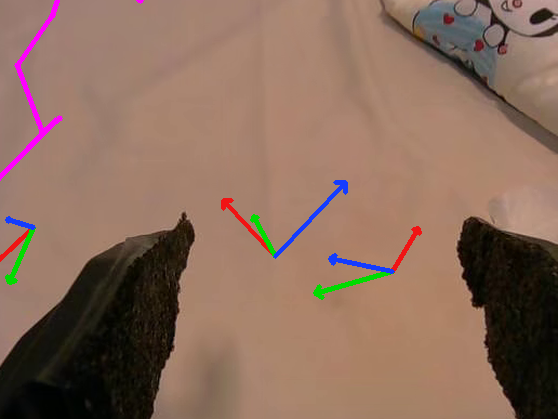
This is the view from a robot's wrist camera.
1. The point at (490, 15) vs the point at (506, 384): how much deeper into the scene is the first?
around 0.412m
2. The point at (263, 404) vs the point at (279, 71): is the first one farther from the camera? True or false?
false
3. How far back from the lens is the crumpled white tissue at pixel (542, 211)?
around 0.467m
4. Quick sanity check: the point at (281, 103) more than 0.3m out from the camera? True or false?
true
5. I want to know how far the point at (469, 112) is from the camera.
around 0.533m
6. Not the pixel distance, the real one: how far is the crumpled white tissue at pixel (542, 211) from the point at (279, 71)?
around 0.338m
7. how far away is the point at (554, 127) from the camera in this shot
around 0.504m
